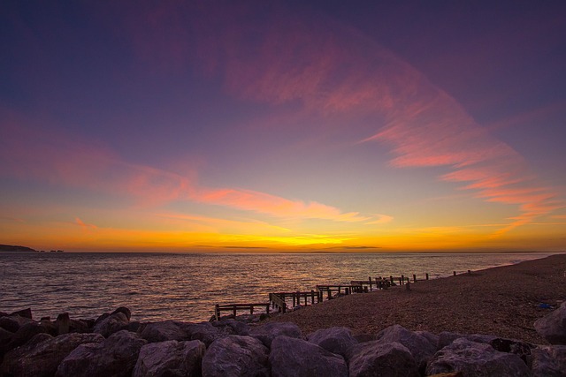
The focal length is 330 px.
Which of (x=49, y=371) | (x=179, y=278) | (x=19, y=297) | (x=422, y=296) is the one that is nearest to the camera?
(x=49, y=371)

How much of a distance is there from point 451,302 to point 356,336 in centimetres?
1575

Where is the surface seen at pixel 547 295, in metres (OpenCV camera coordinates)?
(18.25, 7.37, 23.05)

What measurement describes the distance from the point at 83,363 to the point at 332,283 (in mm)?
50594

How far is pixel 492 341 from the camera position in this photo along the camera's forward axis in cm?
656

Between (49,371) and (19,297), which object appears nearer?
(49,371)

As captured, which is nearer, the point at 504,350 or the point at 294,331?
the point at 504,350

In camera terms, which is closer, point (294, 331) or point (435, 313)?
point (294, 331)

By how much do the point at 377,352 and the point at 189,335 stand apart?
5532 millimetres

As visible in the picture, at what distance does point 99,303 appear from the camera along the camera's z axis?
3475 centimetres

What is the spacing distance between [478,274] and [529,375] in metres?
51.9

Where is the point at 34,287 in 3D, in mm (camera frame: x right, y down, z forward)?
(-36088, 14358, 48500)

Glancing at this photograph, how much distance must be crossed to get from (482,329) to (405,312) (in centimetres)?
561

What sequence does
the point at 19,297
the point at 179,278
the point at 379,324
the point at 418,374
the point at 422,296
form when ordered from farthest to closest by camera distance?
the point at 179,278
the point at 19,297
the point at 422,296
the point at 379,324
the point at 418,374

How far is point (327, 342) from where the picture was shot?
25.2ft

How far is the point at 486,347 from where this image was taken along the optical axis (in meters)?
5.91

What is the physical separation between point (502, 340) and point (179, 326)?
8352 millimetres

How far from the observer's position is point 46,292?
4262 centimetres

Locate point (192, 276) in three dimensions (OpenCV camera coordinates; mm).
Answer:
(-18982, 18519, 70062)

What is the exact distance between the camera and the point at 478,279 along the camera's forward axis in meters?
38.8

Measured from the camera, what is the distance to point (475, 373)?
5.39m

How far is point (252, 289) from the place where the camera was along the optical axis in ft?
161

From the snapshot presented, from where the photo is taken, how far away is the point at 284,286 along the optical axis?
52.5 m
